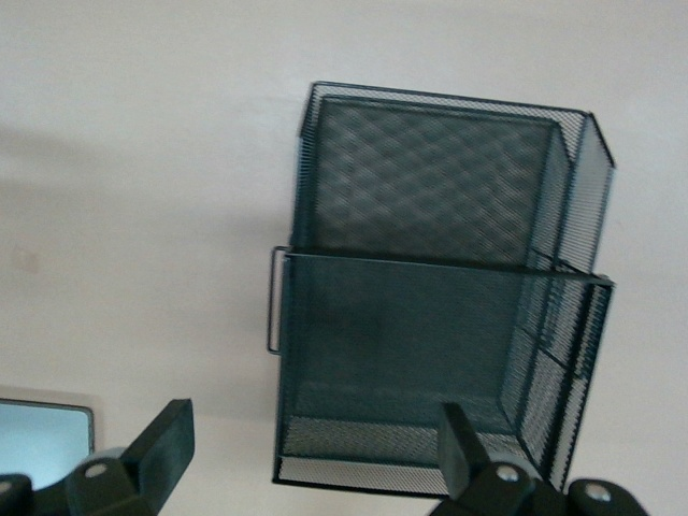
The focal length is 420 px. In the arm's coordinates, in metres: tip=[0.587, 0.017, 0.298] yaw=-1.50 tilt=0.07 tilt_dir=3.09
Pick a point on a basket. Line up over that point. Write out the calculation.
Basket: pixel (430, 290)
Going straight down, the gripper lands at: (336, 264)
Error right in the picture ≈ 0.103 m
Error up in the picture ≈ -0.031 m
Picture right, in the arm's axes = (cos(yaw), sin(yaw)) = (cos(-1.50), sin(-1.50)) = (0.071, -0.997)
Picture up, in the arm's axes = (-sin(yaw), cos(yaw)) = (0.997, 0.071)
Move = error right × picture right + error up × picture up = 0.103 × (0.071, -0.997) + (-0.031) × (0.997, 0.071) = (-0.024, -0.105) m
Target = tip + move = (0.587, 0.017) + (-0.024, -0.105) = (0.563, -0.088) m
Distance to move = √((-0.024)² + (-0.105)²) = 0.108 m
Lined up already (within 0.02 m)? 0.108 ≥ 0.02, so no
